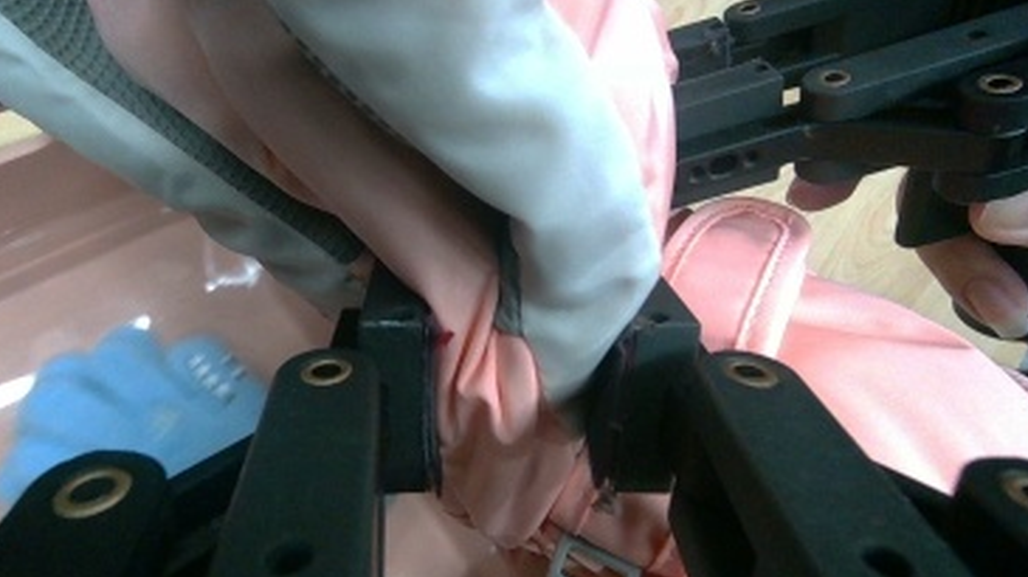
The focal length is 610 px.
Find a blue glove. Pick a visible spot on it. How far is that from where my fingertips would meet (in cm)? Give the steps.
Where the fingertips would meet: at (497, 297), depth ≈ 11.4 cm
Blue glove: at (145, 398), depth ≈ 23.0 cm
Ahead = object depth - fingertip depth = 23.0 - 11.4 = 11.6 cm
Right of the fingertips ≈ -12.3 cm
Down from the fingertips ≈ 4.6 cm
Total distance = √(ahead² + right² + down²) = √(11.6² + (-12.3)² + 4.6²) = 17.5 cm
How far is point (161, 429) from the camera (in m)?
0.23
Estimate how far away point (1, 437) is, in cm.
22.8
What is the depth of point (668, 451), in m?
0.08
